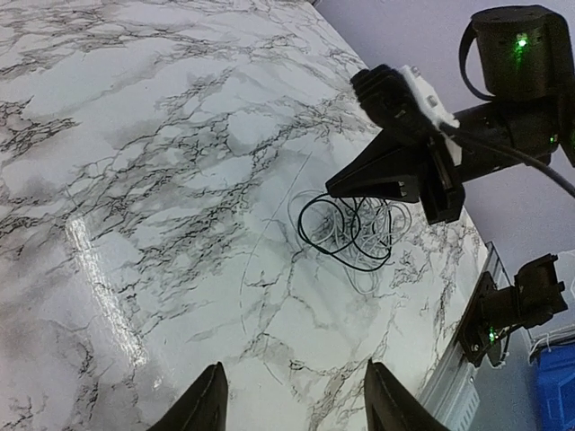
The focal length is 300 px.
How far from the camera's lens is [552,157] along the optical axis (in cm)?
42.7

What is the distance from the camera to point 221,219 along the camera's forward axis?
23.8cm

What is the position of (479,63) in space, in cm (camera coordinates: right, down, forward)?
(36.4, -31.0, 46.1)

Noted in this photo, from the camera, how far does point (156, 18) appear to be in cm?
29.8

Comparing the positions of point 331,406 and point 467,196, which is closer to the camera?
point 331,406

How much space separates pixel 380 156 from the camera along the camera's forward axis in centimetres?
22.0

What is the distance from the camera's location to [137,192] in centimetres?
20.7

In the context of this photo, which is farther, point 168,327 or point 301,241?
point 301,241

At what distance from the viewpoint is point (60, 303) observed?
14.7cm

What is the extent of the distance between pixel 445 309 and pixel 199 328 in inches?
12.38

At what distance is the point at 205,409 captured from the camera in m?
0.070

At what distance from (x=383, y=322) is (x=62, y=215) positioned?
0.972 ft

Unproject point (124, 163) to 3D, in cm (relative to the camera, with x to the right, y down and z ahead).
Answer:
(-13.2, -4.5, 20.9)

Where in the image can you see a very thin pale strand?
[251, 252]

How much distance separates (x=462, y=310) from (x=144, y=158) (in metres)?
0.438

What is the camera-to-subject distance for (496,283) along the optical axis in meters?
0.470

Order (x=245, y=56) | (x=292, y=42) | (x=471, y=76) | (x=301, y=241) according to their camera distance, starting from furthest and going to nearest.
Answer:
(x=471, y=76) → (x=292, y=42) → (x=245, y=56) → (x=301, y=241)

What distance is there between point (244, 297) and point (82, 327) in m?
0.119
